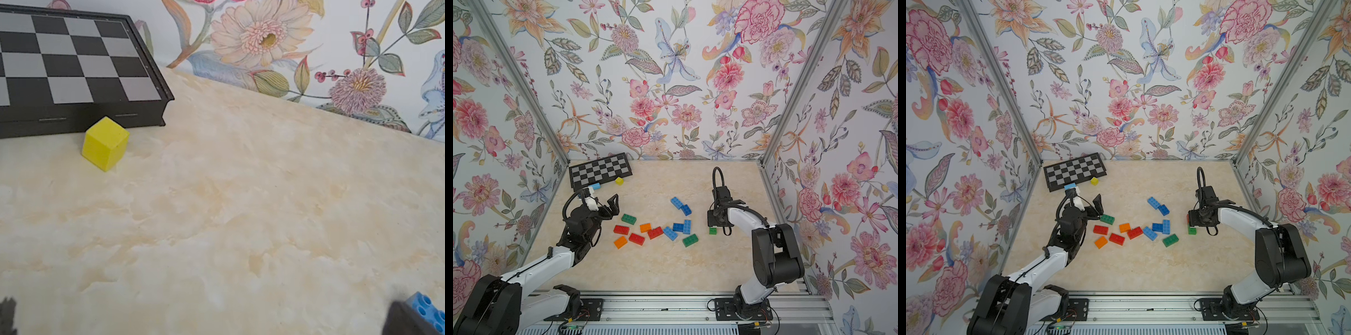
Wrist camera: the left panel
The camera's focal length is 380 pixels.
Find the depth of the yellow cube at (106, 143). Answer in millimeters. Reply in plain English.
The estimated depth of the yellow cube at (106, 143) from the camera is 329 mm.

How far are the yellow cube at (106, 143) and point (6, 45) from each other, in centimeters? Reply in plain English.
The yellow cube at (106, 143) and point (6, 45) are 14.2 cm apart.

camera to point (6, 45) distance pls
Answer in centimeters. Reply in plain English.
The distance from the camera to point (6, 45) is 34.5 cm.

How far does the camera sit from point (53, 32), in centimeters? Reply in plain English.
From where the picture was taken, point (53, 32) is about 38.4 cm away.

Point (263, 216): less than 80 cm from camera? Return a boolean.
true

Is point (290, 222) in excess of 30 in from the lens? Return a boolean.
false

